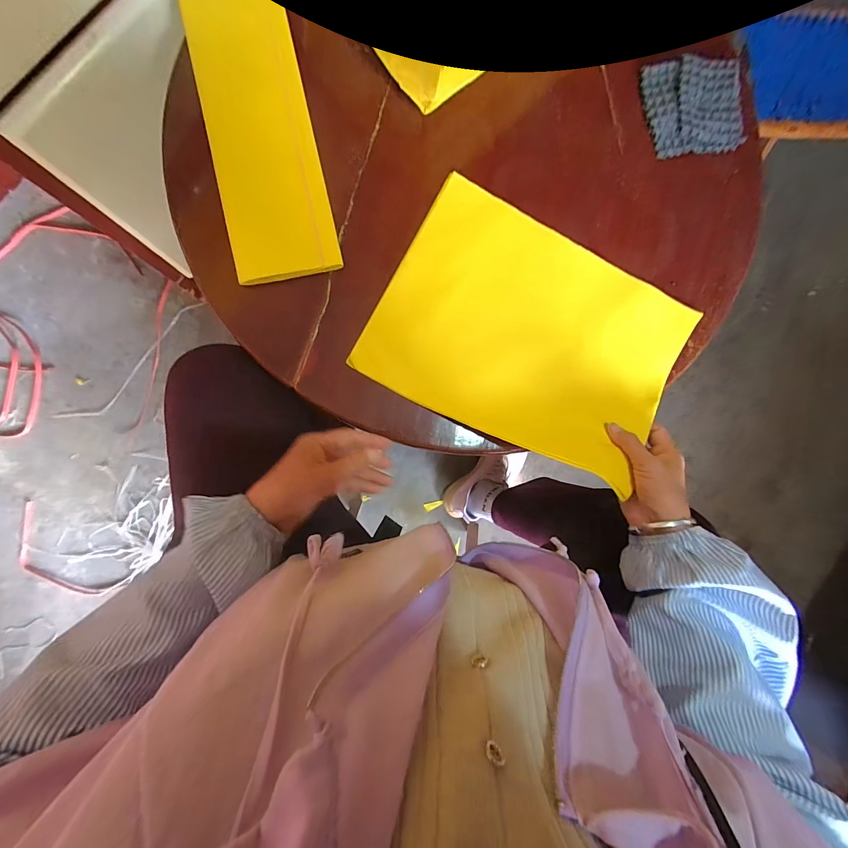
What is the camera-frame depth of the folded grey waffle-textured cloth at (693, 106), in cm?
45.9
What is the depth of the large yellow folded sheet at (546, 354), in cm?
42.2
